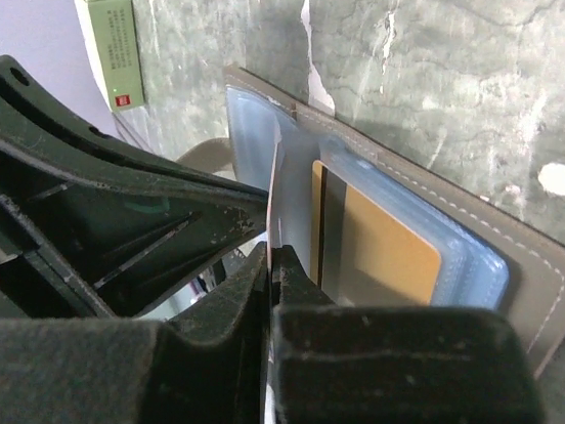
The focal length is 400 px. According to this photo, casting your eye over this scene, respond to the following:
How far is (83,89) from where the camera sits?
1.859 ft

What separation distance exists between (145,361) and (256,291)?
0.221ft

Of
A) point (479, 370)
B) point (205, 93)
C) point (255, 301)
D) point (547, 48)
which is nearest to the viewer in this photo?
point (479, 370)

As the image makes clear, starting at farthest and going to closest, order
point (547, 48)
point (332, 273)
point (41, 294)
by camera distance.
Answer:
point (332, 273)
point (41, 294)
point (547, 48)

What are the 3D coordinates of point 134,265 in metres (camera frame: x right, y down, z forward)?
(-0.060, 0.022, 0.164)

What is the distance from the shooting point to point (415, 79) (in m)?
0.098

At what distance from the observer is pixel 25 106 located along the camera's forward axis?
138mm

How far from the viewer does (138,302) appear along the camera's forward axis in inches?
6.63

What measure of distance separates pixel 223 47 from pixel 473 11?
5.29 inches

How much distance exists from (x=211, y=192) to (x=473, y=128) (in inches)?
4.03

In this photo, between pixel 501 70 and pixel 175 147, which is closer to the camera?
pixel 501 70

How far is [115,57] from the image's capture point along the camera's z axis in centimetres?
33.3

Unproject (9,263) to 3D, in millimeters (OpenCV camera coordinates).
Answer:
(-90, 17, 134)

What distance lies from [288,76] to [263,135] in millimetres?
31

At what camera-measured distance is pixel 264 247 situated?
0.141m

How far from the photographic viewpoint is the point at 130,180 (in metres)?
0.143

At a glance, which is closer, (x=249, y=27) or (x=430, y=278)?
(x=430, y=278)

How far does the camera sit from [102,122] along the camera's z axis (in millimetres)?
603

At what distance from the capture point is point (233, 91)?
0.180 metres

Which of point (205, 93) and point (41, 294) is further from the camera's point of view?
point (205, 93)

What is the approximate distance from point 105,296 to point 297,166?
0.090 meters

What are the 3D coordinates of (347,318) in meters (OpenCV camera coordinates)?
(0.005, 0.009, 0.034)

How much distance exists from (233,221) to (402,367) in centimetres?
14.6
